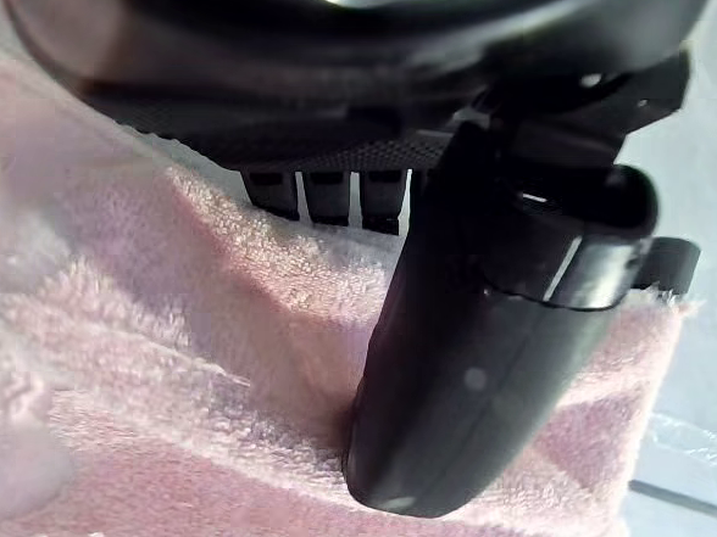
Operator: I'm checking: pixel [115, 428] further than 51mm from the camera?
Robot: Yes.
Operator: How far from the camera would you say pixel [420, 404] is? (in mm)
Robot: Around 63mm.
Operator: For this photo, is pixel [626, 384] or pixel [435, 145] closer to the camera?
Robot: Pixel [435, 145].
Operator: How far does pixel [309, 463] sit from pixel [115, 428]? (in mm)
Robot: Around 47mm.
